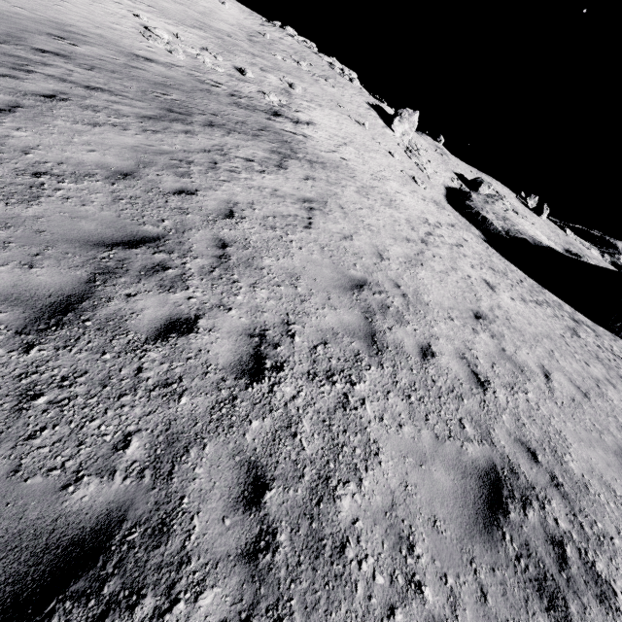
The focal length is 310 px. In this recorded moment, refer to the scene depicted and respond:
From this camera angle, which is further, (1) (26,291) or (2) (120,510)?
(1) (26,291)

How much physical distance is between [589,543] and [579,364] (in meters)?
7.76

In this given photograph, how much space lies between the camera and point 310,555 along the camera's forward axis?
2.36 metres

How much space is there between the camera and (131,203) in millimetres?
5543

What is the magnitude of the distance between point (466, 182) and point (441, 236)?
33977mm

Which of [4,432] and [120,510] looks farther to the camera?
[4,432]

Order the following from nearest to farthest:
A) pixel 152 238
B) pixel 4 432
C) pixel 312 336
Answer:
1. pixel 4 432
2. pixel 312 336
3. pixel 152 238

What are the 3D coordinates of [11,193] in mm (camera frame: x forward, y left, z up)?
(4586, 4421, 1727)

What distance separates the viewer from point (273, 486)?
2664 mm

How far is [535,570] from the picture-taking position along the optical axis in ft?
9.81

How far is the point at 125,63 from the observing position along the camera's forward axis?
13.1m

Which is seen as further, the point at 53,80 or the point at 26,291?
the point at 53,80

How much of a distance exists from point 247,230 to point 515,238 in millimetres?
31348

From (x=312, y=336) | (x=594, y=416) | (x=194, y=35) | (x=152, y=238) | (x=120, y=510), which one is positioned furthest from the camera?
(x=194, y=35)

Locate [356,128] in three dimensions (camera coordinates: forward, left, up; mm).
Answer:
(28984, -4212, 16983)

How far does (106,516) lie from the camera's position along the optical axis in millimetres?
2113

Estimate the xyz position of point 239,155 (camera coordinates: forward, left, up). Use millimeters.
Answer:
(9781, 2247, 4906)

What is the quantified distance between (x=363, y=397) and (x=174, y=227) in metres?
4.25

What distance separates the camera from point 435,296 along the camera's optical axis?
809 cm

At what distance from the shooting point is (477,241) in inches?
956

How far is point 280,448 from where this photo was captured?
298 centimetres

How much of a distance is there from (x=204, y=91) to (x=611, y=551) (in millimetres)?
19715

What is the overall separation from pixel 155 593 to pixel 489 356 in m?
6.77
